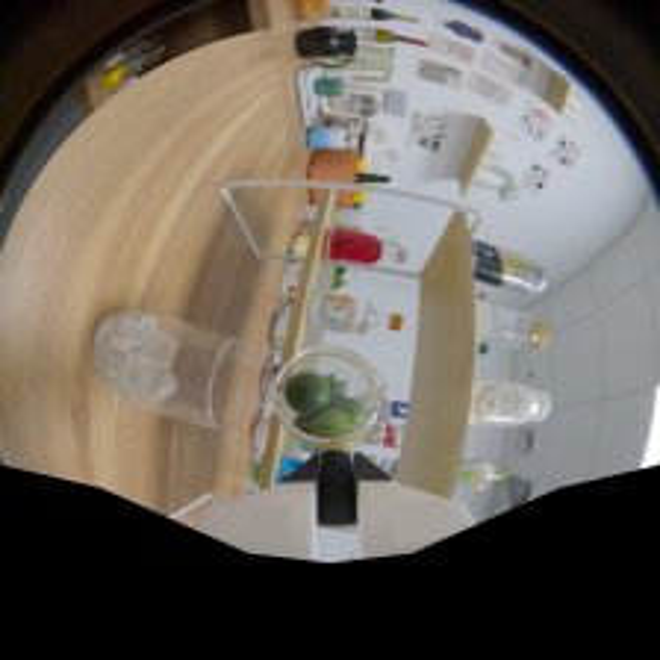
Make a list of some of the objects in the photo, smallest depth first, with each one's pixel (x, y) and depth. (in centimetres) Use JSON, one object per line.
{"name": "clear drinking glass", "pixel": [175, 369], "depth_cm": 12.8}
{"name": "clear bottle with cork", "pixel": [472, 472], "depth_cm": 20.9}
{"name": "white bottle", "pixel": [502, 405], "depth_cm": 22.0}
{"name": "clear bottle with cork", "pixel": [496, 325], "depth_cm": 24.9}
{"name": "clear bottle with cork", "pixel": [343, 313], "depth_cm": 25.3}
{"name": "dark bottle with label", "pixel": [496, 266], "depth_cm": 26.7}
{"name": "red bottle", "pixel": [363, 248], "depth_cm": 28.1}
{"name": "clear glass jar", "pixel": [281, 319], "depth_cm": 65.4}
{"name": "clear glass jar", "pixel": [290, 278], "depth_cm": 67.0}

